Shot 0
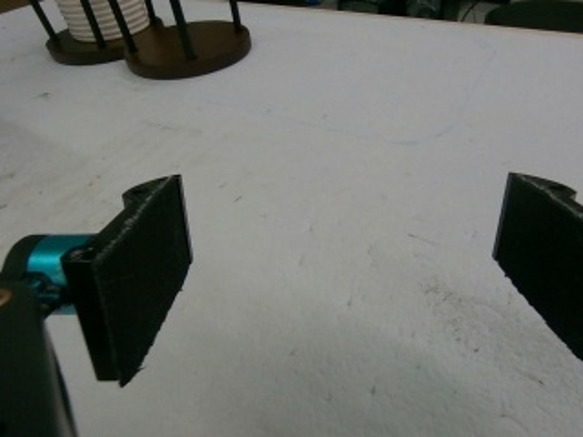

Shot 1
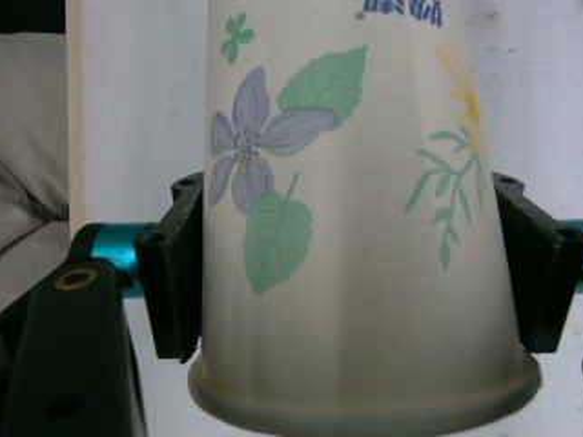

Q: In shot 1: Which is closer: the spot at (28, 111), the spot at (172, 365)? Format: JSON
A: {"answer": "spot at (172, 365)"}
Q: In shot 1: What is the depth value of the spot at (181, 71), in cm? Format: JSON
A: {"answer_cm": 20.1}
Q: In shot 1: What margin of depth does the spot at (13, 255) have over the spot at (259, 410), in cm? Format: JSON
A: {"answer_cm": 28.6}
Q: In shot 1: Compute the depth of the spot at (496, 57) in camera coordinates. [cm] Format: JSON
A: {"answer_cm": 19.3}
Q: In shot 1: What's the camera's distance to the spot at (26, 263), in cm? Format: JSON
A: {"answer_cm": 34.9}
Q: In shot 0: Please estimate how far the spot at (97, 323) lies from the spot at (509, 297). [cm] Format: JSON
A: {"answer_cm": 13.5}
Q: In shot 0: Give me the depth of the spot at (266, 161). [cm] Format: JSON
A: {"answer_cm": 21.9}
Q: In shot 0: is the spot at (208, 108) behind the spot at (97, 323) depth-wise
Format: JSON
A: {"answer": true}
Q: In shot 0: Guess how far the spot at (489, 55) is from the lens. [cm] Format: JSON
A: {"answer_cm": 29.1}
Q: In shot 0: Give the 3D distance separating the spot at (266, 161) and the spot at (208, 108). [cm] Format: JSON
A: {"answer_cm": 8.1}
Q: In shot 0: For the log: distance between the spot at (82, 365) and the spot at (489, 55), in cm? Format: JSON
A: {"answer_cm": 32.0}
